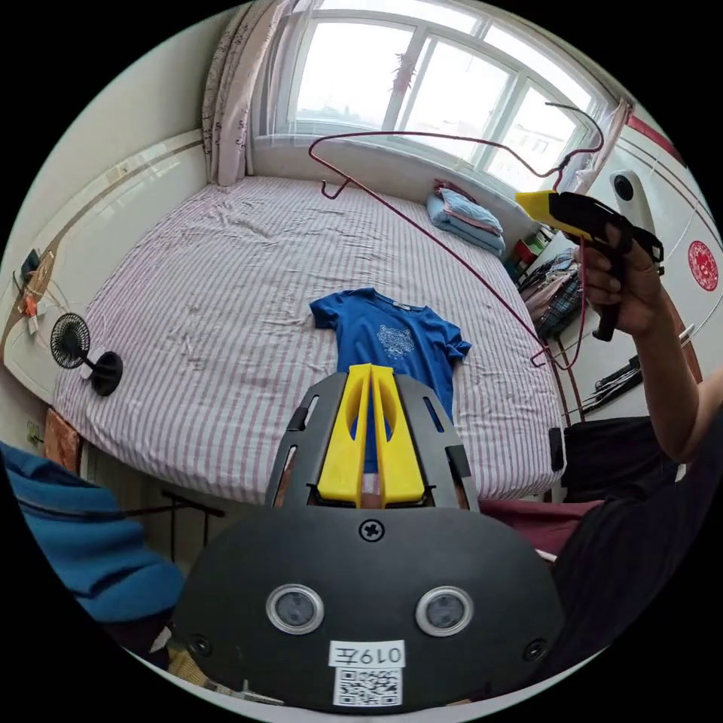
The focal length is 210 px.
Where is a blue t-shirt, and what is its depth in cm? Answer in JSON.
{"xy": [370, 327], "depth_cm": 79.9}
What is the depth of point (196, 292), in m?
0.704
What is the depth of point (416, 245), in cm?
117.3
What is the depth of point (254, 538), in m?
0.042
